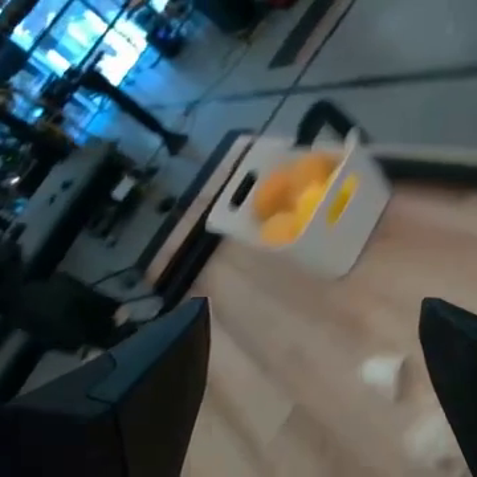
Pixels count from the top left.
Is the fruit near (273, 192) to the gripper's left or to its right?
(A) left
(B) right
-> A
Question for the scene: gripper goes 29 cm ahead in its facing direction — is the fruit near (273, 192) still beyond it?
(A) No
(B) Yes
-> B
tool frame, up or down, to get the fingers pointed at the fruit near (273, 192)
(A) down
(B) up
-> A
